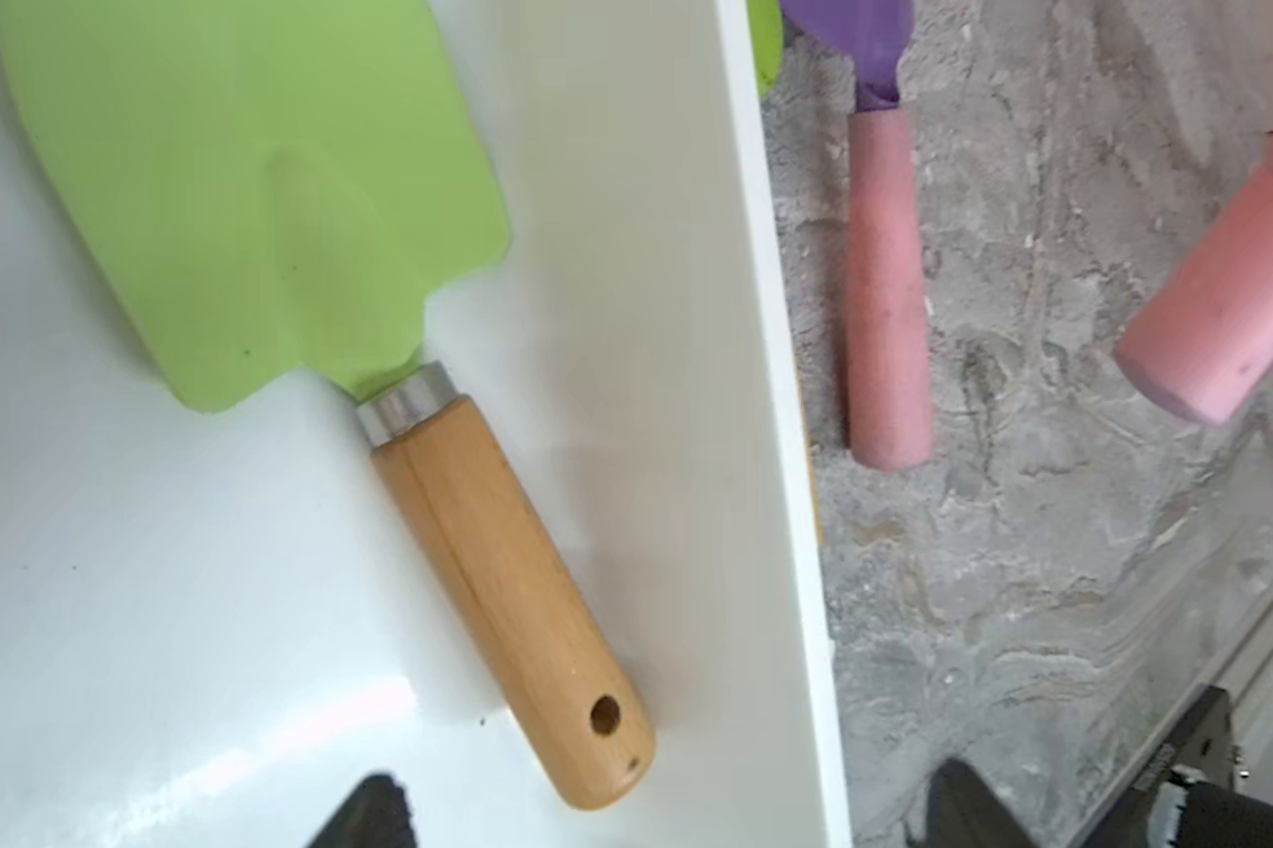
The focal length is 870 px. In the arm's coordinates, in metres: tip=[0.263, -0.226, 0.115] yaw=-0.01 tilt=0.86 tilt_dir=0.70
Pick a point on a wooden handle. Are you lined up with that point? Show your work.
Wooden handle: pixel (462, 503)
Spot straight below the gripper: (343, 616)
Offset right in the image: about 0.014 m
Offset up in the image: about 0.021 m
Image right, in the arm's axes = (cos(yaw), sin(yaw)) = (cos(-0.01), sin(-0.01)) = (1.000, -0.010)
Image up, in the arm's axes = (-sin(yaw), cos(yaw)) = (0.010, 1.000)
Move = offset right * image right + offset up * image up = 0.014 * (1.000, -0.010) + 0.021 * (0.010, 1.000) = (0.014, 0.021) m
Target = tip + move = (0.263, -0.226) + (0.014, 0.021) = (0.277, -0.205) m
Length of the move = sqrt(0.014^2 + 0.021^2) = 0.025 m
Lined up (within 0.02 m)? 0.025 >= 0.02, so no
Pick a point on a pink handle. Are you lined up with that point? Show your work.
Pink handle: pixel (1203, 341)
Spot straight below the gripper: (343, 616)
Offset right in the image: about 0.118 m
Offset up in the image: about 0.048 m
Image right, in the arm's axes = (cos(yaw), sin(yaw)) = (cos(-0.01), sin(-0.01)) = (1.000, -0.010)
Image up, in the arm's axes = (-sin(yaw), cos(yaw)) = (0.010, 1.000)
Move = offset right * image right + offset up * image up = 0.118 * (1.000, -0.010) + 0.048 * (0.010, 1.000) = (0.118, 0.047) m
Target = tip + move = (0.263, -0.226) + (0.118, 0.047) = (0.381, -0.179) m
Length of the move = sqrt(0.118^2 + 0.047^2) = 0.127 m
Lined up (within 0.02 m)? 0.127 >= 0.02, so no
